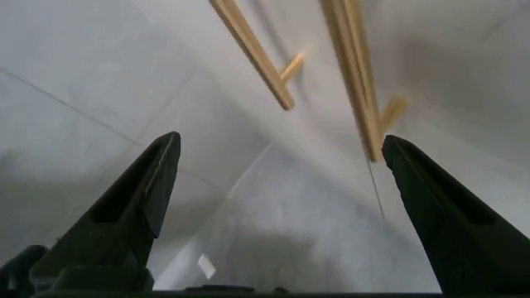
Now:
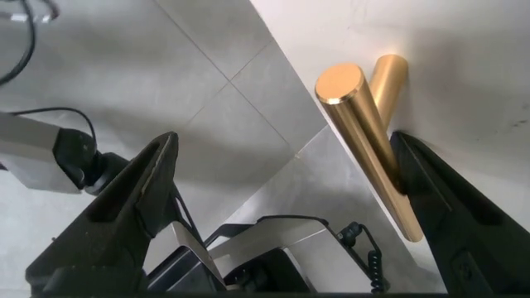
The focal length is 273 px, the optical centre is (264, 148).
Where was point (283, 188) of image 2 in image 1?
[218, 233]
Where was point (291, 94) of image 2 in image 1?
[208, 142]
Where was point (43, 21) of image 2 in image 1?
out of view
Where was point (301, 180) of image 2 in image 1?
[235, 223]
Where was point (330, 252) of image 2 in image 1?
out of view
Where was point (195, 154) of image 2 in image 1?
hidden
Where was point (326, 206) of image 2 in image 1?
[261, 249]
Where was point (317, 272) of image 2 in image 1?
out of view
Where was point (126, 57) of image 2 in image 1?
out of view
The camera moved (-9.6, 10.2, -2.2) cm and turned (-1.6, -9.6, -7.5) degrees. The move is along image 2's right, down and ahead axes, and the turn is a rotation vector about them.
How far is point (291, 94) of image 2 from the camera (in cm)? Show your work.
Match in image 1: (208, 142)
Lens distortion: small
Without the rotation = (208, 142) rotated by (1.6, 9.6, 7.5) degrees = (256, 130)
Disparity in y = 130 - 94 = 36 px
Pixels from centre = 130 - 148 = -18 px
Depth = (focal length × move down - pixels from centre × move ahead) / disparity = (273 × 10.2 - (-18) × (-2.2)) / 36 = (2784.6 - 39.6) / 36 = 2745 / 36 = 76.2 cm
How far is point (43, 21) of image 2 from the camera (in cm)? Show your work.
Match in image 1: out of view, so can't triangulate
Depth ≈ 47.4 cm
